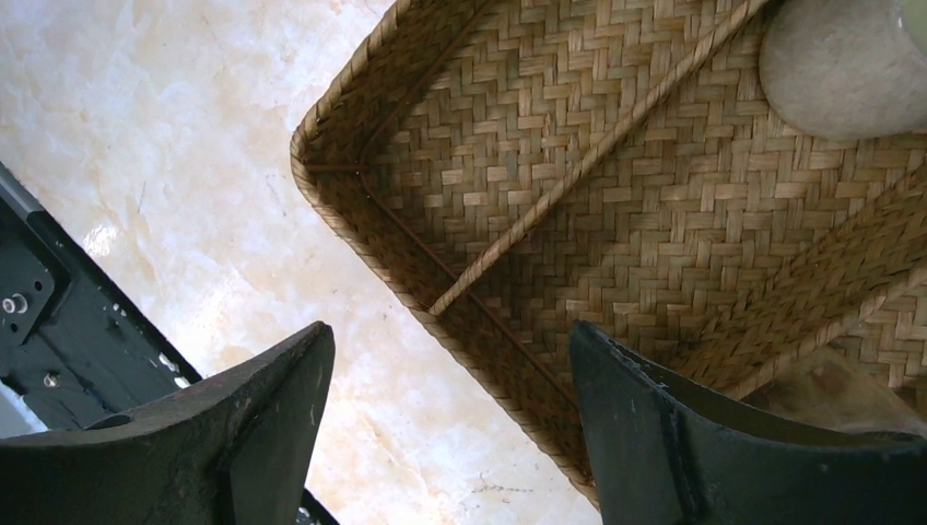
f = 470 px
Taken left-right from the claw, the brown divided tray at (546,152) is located 4.0 cm to the right.
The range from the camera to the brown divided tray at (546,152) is 20.8 cm.
